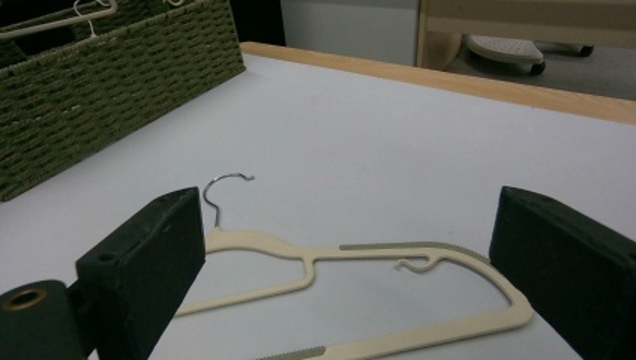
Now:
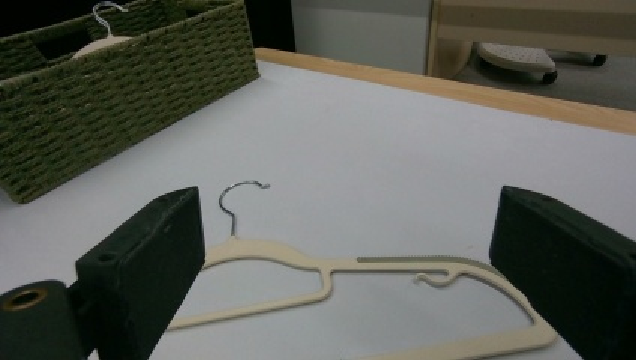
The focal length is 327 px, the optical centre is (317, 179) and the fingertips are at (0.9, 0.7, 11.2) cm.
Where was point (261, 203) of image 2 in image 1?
[246, 195]
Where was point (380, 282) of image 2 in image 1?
[362, 269]
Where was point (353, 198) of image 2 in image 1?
[337, 188]
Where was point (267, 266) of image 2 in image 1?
[250, 256]
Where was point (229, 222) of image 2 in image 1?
[213, 214]
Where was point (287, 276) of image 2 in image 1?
[270, 266]
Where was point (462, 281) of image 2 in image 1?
[443, 266]
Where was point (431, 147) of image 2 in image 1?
[416, 137]
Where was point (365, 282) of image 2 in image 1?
[347, 270]
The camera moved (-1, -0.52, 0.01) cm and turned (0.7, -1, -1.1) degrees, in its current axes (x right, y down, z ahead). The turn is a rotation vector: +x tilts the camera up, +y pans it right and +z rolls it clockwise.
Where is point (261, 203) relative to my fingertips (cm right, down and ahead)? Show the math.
Same point in image 1: (246, 195)
Lens distortion: small
With the camera's turn undone = (246, 195) rotated by (-0.7, 1, 1.1) degrees = (252, 198)
Disparity in x = 252 - 261 = -9 px, too small to triangulate
Depth ≈ 31.8 cm
Right of the camera = (x - centre x) * depth / focal length = (261 - 317) * 31.8 / 327 = -5.4 cm
Down from the camera = (y - centre y) * depth / focal length = (203 - 179) * 31.8 / 327 = 2.3 cm
From the fingertips = (right, down, depth) - fingertips = (-5.4, 2.3, 31.8) - (0.9, 0.7, 11.2) = (-6.3, 1.6, 20.6) cm
Between the fingers? no
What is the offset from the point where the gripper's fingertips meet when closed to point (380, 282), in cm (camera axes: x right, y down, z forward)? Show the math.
Same point in image 1: (362, 269)
Lens distortion: small
With the camera's turn undone = (362, 269) rotated by (-0.7, 1, 1.1) degrees = (366, 274)
Disparity in x = 366 - 380 = -14 px
Pixels from centre = 366 - 317 = 49 px
Depth = (focal length * move right - pixels from centre * move ahead) / disparity = (327 * (-1) - 49 * 0.01) / (-14) = (-327 - 0.49) / (-14) = -327.49 / (-14) = 23.4 cm
Right of the camera = (x - centre x) * depth / focal length = (380 - 317) * 23.4 / 327 = 4.5 cm
Down from the camera = (y - centre y) * depth / focal length = (282 - 179) * 23.4 / 327 = 7.4 cm
From the fingertips = (right, down, depth) - fingertips = (4.5, 7.4, 23.4) - (0.9, 0.7, 11.2) = (3.6, 6.7, 12.2) cm
Between the fingers? no
